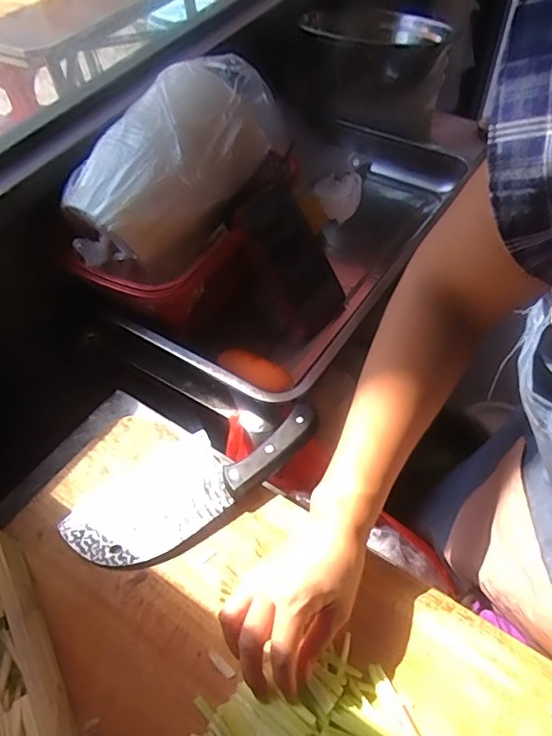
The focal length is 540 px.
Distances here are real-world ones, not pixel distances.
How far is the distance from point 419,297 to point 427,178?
1.612 ft

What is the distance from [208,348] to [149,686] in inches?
15.35

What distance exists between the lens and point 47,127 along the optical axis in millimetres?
570

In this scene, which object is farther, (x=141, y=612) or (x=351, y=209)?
(x=351, y=209)

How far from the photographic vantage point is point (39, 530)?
1.598ft

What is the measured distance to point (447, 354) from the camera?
0.395 metres

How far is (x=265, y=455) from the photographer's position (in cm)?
49.2

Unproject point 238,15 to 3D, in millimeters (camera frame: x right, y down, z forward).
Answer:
(-48, -456, 728)

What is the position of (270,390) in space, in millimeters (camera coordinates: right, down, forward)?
(-6, 24, 546)

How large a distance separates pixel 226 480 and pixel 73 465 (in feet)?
0.523

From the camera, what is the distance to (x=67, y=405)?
59.0 centimetres

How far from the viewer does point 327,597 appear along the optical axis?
367 millimetres

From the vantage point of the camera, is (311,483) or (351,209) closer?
(311,483)

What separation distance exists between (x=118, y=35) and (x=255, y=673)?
5.905 feet

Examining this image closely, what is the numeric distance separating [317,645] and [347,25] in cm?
86.7

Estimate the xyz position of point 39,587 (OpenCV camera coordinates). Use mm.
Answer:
(-201, 187, 452)

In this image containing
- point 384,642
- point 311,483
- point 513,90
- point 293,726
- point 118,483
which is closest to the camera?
point 513,90

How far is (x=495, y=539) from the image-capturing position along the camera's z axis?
0.428 meters

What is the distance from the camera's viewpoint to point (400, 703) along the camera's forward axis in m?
0.384

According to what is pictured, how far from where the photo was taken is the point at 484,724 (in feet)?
1.223

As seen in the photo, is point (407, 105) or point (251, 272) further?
point (407, 105)

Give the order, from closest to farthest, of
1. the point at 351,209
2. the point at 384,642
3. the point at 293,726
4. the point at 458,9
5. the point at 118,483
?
the point at 293,726 → the point at 384,642 → the point at 118,483 → the point at 351,209 → the point at 458,9

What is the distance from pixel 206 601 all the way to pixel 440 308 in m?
0.297
